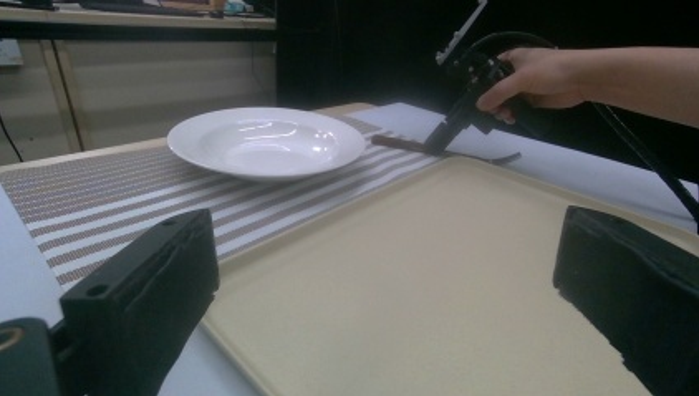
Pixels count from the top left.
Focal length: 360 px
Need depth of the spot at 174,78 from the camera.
150.3 cm
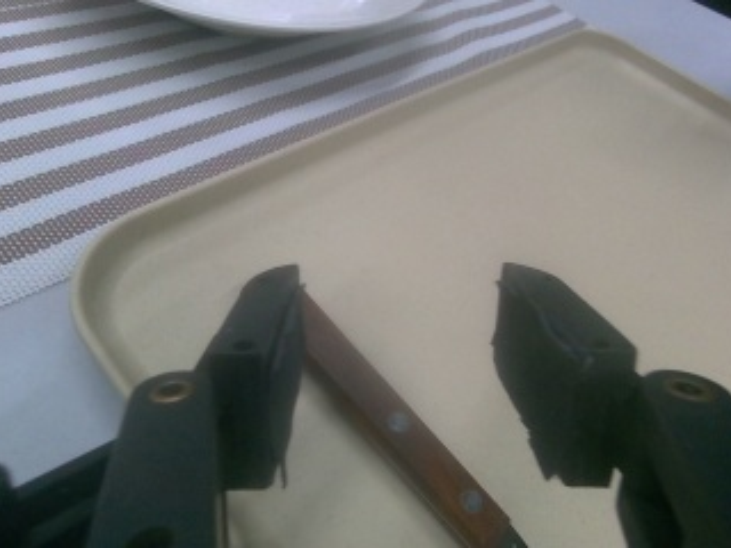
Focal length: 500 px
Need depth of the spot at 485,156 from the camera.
24.1 cm
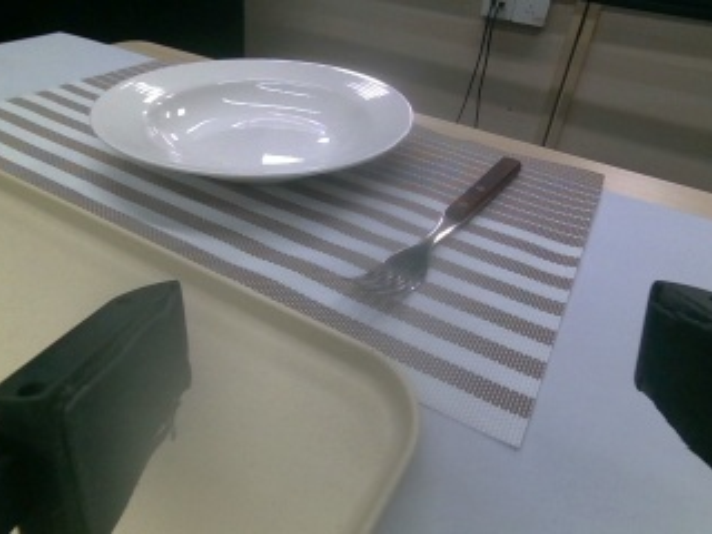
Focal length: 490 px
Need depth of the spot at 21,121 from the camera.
36.9 cm
